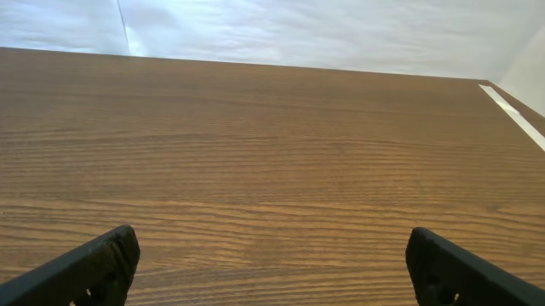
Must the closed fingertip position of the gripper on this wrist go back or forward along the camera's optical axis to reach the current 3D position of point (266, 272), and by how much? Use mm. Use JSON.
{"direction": "forward", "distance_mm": 140}

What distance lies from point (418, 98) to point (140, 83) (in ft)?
1.705

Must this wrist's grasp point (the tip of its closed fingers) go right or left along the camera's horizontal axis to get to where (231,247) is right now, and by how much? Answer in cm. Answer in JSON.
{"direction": "left", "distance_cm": 3.7}

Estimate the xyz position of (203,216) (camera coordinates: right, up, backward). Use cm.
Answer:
(-6.8, -6.1, -28.0)

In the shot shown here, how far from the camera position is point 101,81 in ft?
1.569

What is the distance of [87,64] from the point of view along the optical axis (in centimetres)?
52.6

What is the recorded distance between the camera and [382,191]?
330mm

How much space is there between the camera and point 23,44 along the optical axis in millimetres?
553

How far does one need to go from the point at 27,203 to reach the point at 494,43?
836 mm

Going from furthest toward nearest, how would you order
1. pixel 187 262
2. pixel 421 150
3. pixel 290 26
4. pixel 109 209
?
pixel 290 26 → pixel 421 150 → pixel 109 209 → pixel 187 262

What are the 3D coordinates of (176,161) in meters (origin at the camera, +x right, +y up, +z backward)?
(-0.115, -0.006, -0.340)

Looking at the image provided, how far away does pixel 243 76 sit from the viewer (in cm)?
54.2

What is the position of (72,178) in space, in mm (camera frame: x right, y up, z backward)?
(-218, -24, -304)

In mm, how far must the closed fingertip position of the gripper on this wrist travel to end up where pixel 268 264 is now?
160

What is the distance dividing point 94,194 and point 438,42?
0.675 meters

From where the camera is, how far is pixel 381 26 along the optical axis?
1.835 feet

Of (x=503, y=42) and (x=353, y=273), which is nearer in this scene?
(x=353, y=273)

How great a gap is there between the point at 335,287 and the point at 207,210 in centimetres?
14.1

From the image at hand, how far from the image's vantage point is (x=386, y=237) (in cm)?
27.9

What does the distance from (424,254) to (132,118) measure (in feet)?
1.349

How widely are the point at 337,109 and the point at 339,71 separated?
168 mm

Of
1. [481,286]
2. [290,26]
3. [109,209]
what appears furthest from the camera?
[290,26]

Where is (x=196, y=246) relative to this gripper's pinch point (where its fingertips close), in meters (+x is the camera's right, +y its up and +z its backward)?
(-0.068, -0.052, -0.154)

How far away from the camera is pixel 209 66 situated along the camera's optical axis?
566 millimetres

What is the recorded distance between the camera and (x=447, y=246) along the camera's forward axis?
0.262 feet

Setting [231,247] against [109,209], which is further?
[109,209]
